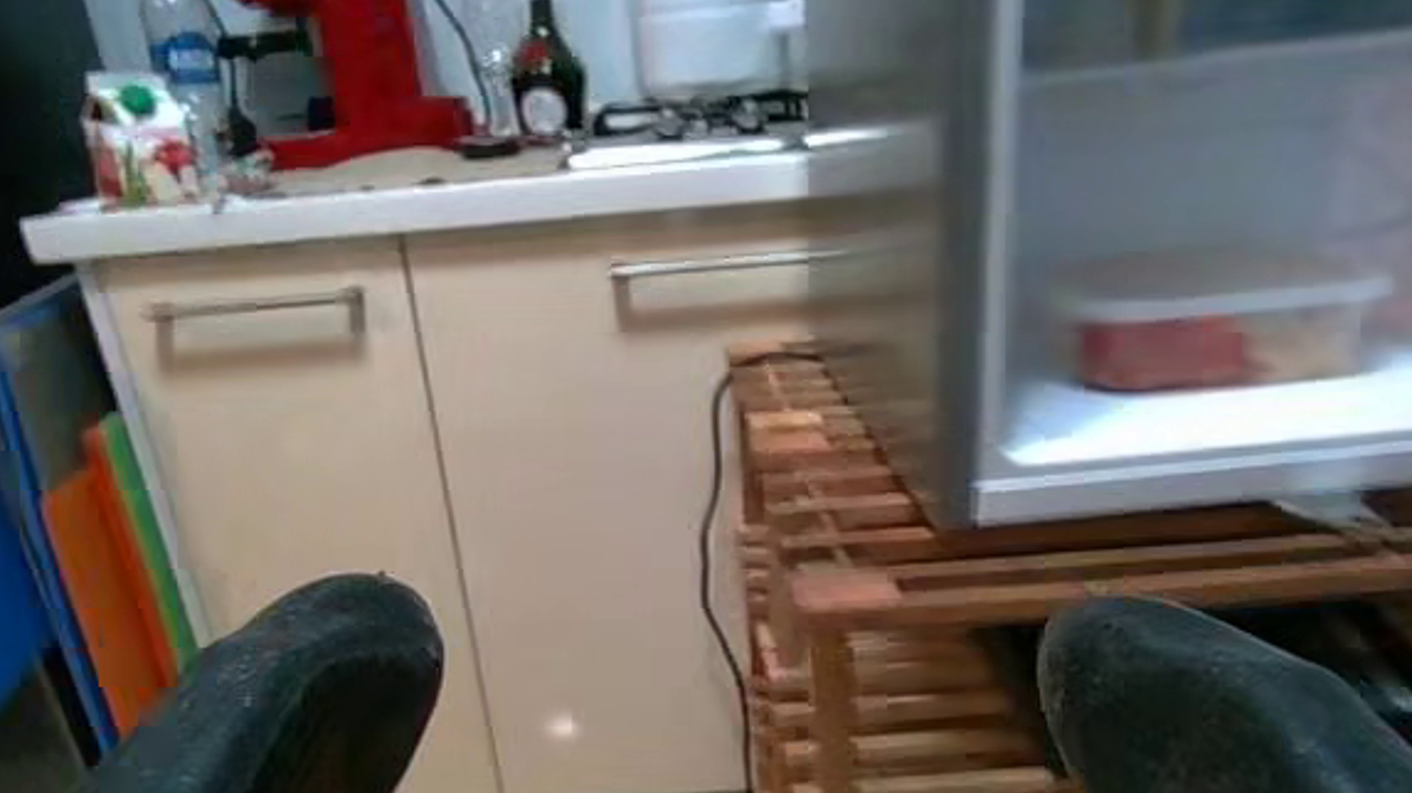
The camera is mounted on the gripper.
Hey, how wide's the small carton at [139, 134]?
8.6 cm.

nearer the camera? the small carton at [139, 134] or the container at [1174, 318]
The container.

